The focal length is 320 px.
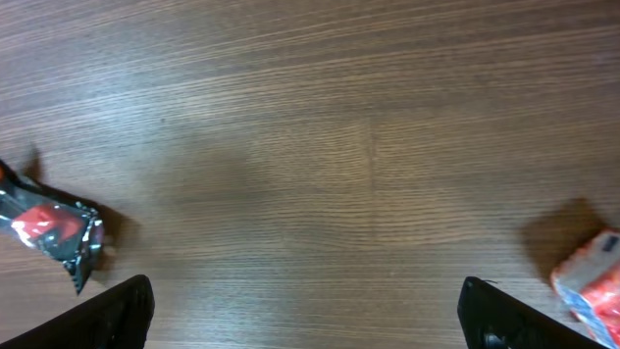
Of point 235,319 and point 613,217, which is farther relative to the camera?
point 235,319

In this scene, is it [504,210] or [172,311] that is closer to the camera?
[504,210]

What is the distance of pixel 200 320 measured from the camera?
0.291 meters

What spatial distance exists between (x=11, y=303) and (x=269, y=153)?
327mm

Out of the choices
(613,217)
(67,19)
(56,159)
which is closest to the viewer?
(613,217)

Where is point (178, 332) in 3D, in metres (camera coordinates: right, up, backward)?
(-0.125, -0.150, -0.298)

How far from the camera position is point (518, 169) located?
226mm

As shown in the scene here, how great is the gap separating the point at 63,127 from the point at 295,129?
0.215 m

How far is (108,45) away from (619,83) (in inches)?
14.81

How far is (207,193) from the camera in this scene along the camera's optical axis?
269 millimetres

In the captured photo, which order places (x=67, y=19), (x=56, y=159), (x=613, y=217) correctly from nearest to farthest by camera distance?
(x=613, y=217) < (x=67, y=19) < (x=56, y=159)

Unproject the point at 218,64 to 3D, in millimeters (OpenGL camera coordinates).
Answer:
(-72, 87, -249)

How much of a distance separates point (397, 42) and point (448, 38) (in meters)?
0.034

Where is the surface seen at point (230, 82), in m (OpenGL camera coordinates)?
(-0.063, 0.072, -0.250)

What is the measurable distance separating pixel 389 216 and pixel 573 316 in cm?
15.3

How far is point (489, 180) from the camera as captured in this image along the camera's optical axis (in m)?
0.230

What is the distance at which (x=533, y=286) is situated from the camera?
0.780 feet

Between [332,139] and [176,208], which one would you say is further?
[176,208]

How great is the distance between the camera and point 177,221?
0.278 m

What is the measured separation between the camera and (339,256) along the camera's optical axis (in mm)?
259

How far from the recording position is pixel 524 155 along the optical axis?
0.224m

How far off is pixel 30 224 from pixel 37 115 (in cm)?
9.9

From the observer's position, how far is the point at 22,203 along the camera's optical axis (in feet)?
0.918
